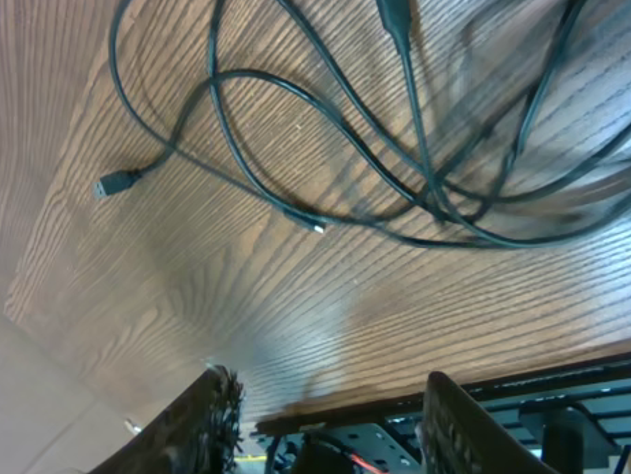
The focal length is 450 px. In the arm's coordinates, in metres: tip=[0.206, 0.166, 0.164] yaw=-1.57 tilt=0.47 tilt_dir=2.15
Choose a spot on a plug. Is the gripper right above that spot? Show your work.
Plug: at (114, 182)
Where the gripper would land: (477, 96)
Error right in the image ≈ -0.279 m
Error up in the image ≈ -0.119 m
Image right, in the arm's axes = (cos(yaw), sin(yaw)) = (cos(-1.57), sin(-1.57)) = (0.001, -1.000)
Image up, in the arm's axes = (-sin(yaw), cos(yaw)) = (1.000, 0.001)
Move = error right × image right + error up × image up = -0.279 × (0.001, -1.000) + (-0.119) × (1.000, 0.001) = (-0.119, 0.279) m
Target = tip + move = (0.206, 0.166) + (-0.119, 0.279) = (0.087, 0.445) m
Distance to move = √((-0.119)² + 0.279²) = 0.303 m
Lined up (within 0.02 m)? 0.303 ≥ 0.02, so no
